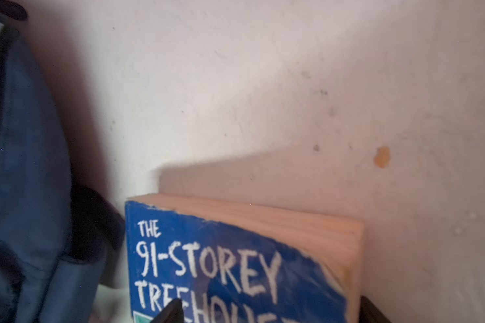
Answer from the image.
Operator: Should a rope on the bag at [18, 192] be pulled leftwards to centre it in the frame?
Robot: No.
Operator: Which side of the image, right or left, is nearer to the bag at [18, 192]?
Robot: Left.
